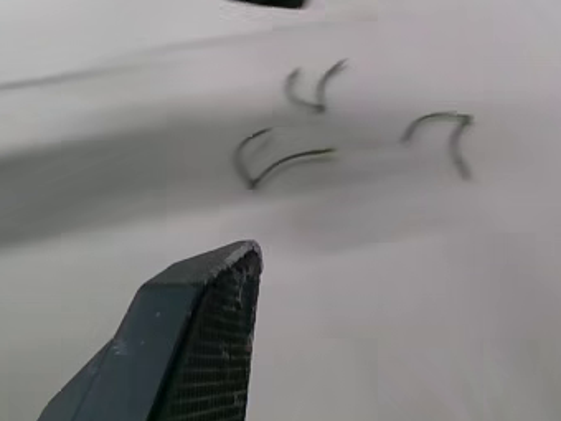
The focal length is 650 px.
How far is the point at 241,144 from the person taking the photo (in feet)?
1.18

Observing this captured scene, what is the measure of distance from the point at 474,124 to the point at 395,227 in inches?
3.54

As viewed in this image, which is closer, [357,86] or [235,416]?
[235,416]

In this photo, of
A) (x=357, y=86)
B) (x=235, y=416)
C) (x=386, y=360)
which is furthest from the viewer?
(x=357, y=86)

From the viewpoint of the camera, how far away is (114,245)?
318mm

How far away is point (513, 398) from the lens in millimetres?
232

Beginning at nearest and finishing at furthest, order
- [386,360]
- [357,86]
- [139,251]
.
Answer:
[386,360]
[139,251]
[357,86]

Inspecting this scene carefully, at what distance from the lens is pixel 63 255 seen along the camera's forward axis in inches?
12.51

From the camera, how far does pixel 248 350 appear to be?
0.310 ft

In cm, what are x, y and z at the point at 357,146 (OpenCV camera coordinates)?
(4.2, -3.5, 34.7)

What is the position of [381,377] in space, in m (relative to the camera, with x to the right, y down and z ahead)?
(0.039, 0.064, 0.248)

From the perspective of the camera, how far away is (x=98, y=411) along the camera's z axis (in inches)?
2.53

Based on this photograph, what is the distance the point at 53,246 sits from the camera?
323 mm

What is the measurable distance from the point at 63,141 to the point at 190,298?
0.33 m

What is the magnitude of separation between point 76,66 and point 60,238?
0.15 meters

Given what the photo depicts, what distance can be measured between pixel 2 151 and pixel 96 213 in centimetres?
8.6

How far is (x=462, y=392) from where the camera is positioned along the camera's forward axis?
0.24m

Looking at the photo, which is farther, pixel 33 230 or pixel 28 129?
pixel 28 129

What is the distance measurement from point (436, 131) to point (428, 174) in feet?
0.12

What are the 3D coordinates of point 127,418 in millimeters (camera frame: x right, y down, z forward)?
(-14, 19, 63)

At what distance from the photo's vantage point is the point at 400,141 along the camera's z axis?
1.137 feet

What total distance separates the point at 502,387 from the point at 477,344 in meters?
0.02
